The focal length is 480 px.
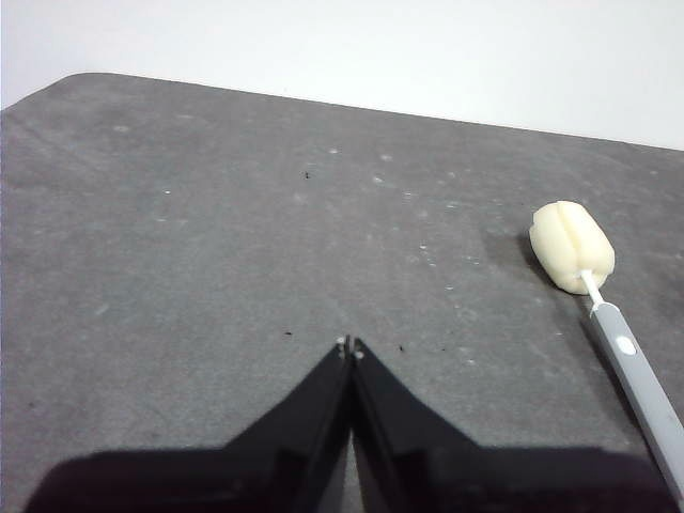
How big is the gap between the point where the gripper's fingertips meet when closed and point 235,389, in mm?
160

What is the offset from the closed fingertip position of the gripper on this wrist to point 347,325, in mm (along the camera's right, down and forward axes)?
(-2, 16, 198)

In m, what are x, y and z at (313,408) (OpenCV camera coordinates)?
(-0.007, 0.029, 0.092)

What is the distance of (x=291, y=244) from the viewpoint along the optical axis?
0.393 meters

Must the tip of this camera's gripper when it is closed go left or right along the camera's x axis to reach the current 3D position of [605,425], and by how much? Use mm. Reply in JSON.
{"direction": "right", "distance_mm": 146}

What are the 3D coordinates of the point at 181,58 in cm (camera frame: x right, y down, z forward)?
(-23.8, -28.1, 68.8)

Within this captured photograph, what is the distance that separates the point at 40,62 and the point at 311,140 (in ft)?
1.377

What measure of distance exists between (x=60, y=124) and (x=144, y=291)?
317mm

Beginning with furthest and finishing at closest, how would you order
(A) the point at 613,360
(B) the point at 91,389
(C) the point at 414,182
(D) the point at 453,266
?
1. (C) the point at 414,182
2. (D) the point at 453,266
3. (A) the point at 613,360
4. (B) the point at 91,389

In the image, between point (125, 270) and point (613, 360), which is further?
point (125, 270)

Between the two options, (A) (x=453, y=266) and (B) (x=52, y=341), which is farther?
(A) (x=453, y=266)

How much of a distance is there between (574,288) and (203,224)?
30.2 cm

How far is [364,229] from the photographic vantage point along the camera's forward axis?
0.432 m

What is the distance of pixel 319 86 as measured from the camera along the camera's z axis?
2.342ft

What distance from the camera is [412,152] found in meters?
0.611

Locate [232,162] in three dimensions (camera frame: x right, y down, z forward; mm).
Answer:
(-122, -98, 506)

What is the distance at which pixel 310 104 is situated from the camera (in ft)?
2.350

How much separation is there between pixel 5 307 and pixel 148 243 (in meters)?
0.101

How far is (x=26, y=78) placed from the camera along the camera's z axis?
0.695m

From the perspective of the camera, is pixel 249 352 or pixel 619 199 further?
pixel 619 199

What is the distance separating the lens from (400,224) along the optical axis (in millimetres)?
449

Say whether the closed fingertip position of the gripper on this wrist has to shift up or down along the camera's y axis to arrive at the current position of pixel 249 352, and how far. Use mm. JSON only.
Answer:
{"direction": "down", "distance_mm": 27}

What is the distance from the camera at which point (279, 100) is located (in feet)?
2.314

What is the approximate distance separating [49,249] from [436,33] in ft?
1.837

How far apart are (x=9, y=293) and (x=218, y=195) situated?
18.8 cm

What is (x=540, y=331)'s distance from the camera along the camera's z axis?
34.6 cm

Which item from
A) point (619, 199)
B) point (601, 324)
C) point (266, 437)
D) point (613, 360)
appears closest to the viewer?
point (266, 437)
